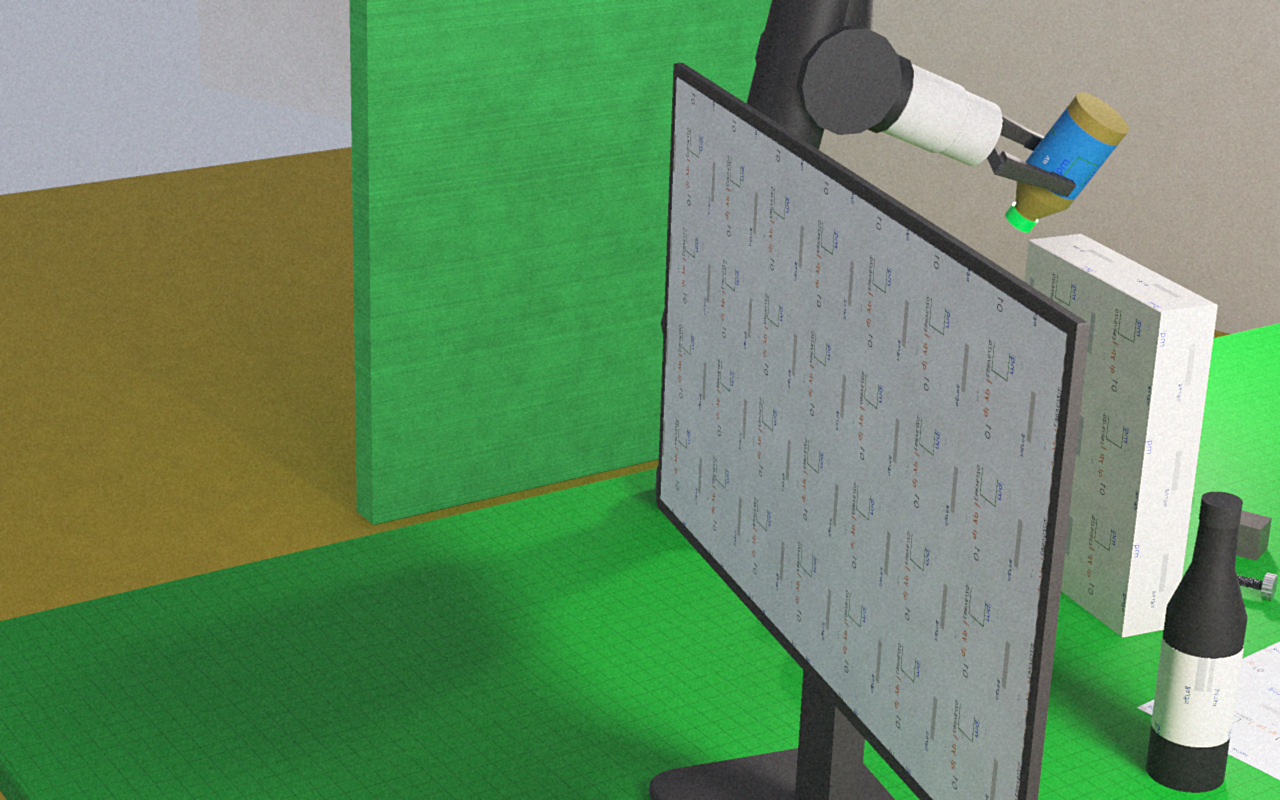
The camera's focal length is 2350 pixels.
- For this image, is the camera closer to the box at <1129, 427> or not, when compared with the surface at <393, 193>? (Y/N)
- Y.
- Give me the range from the camera to the surface at <841, 703>.
- 1.60 metres.
- Depth estimate for the surface at <804, 726>, please.
- 1.69 metres.
- Tell which is farther away: the surface at <757, 778> or the bottle at <1068, 157>.
- The bottle at <1068, 157>.
- Is the block at <1253, 535> more remote from the camera than the surface at <919, 598>? (Y/N)
- Y.
